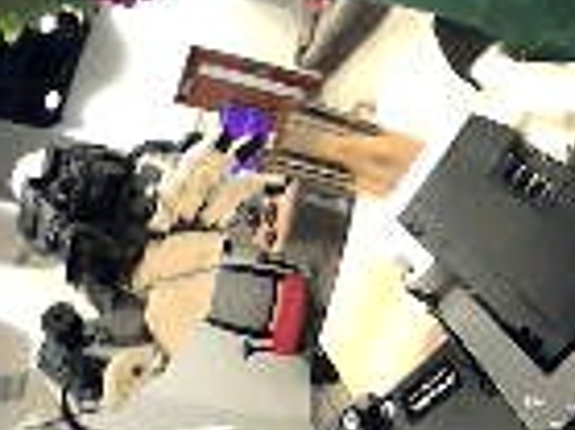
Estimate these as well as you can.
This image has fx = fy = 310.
Query: Check if the point at (179, 113) is closer to camera than the point at (299, 241). Return a boolean.
Result: false
Query: I want the one farther from the camera, the point at (270, 370) or the point at (357, 221).
Result: the point at (270, 370)
Query: From where this photo was taken, how far away is the point at (171, 126)?
Result: 3.57 m
Query: Distance, the point at (357, 221) to the point at (299, 241)?
Result: 1.92 m
